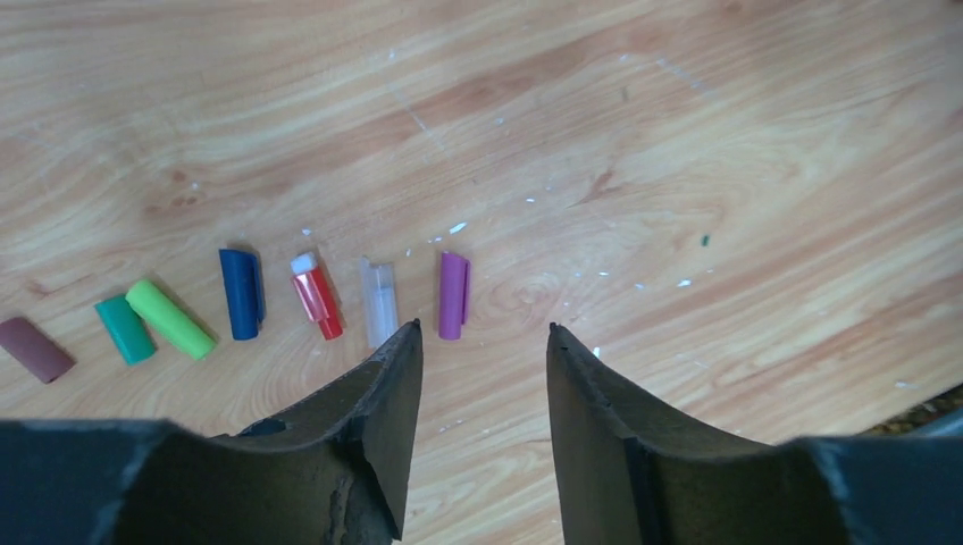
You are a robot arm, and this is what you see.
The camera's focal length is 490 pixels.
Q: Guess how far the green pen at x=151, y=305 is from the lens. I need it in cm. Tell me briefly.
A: Roughly 21.2 cm from the viewpoint.
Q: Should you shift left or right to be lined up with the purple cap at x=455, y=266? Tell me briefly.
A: From what I can see, left.
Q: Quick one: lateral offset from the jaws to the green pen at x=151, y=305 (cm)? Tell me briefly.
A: Looks like 14.6 cm left.
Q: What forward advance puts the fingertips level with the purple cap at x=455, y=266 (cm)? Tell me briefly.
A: Looks like 6.9 cm.
